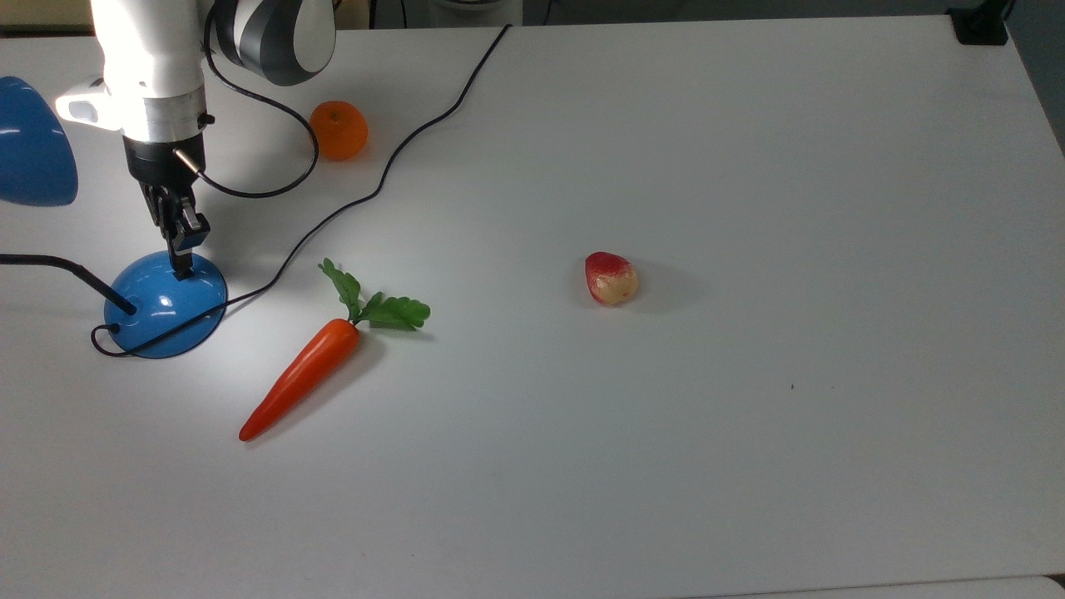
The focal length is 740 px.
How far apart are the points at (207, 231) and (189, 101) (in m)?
0.142
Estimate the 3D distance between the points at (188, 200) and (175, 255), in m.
0.096
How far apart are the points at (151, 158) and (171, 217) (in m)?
0.081
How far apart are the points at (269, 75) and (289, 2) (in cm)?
7.2
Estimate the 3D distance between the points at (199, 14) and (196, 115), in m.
0.094
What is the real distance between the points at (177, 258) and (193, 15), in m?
0.288
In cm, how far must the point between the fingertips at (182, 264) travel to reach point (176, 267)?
1.2
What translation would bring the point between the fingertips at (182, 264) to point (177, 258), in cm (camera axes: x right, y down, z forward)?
0.3, -0.7, -1.9
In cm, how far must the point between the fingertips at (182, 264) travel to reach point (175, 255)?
2.3
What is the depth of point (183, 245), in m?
0.797
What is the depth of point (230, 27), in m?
0.700
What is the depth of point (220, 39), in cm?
71.2
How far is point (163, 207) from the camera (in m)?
0.783
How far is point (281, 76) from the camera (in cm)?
72.4
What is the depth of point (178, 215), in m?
0.785
